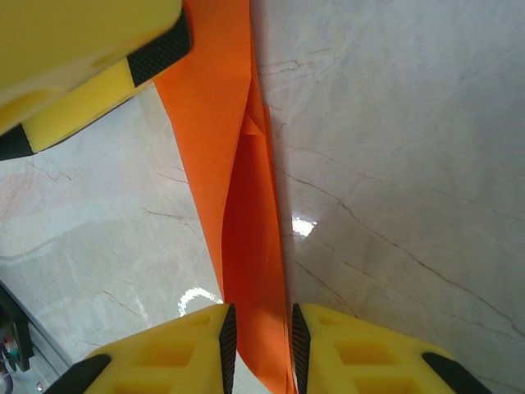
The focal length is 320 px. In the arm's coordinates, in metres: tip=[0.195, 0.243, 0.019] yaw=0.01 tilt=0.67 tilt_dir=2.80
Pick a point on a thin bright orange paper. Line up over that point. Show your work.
Thin bright orange paper: at (210, 90)
Where the gripper would land: (279, 306)
Gap right in the image ≈ -0.024 m
Gap up in the image ≈ 0.065 m
Image right, in the arm's axes = (cos(yaw), sin(yaw)) = (cos(0.01), sin(0.01)) = (1.000, 0.010)
Image up, in the arm's axes = (-sin(yaw), cos(yaw)) = (-0.010, 1.000)
Move = gap right × image right + gap up × image up = -0.024 × (1.000, 0.010) + 0.065 × (-0.010, 1.000) = (-0.025, 0.065) m
New position = tip + move = (0.195, 0.243) + (-0.025, 0.065) = (0.170, 0.308) m
Distance to move = √((-0.025)² + 0.065²) = 0.070 m
Lined up before the move (within 0.02 m)? 0.070 ≥ 0.02, so no
